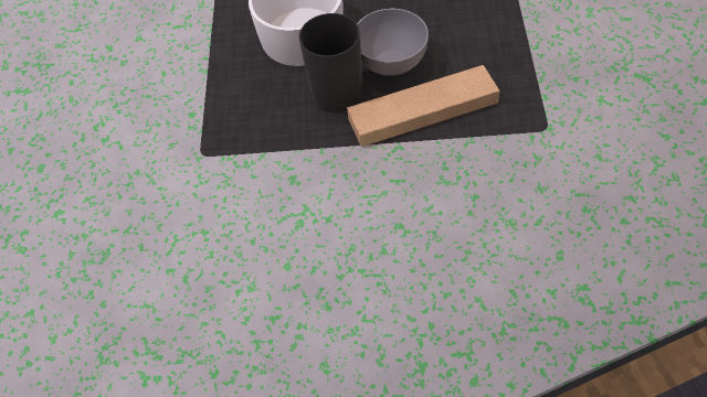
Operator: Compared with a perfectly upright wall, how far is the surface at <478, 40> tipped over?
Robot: 90 degrees
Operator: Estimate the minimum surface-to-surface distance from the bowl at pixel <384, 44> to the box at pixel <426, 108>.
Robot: 2.3 centimeters
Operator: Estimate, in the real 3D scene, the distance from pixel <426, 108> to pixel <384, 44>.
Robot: 12.6 centimeters
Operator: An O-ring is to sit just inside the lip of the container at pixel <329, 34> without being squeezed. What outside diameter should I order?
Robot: 6.2 centimeters
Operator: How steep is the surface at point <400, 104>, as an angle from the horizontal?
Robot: 0 degrees
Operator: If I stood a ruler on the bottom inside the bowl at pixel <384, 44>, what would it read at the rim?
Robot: 4.5 centimeters
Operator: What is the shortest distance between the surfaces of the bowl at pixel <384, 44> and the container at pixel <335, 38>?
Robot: 0.4 centimeters
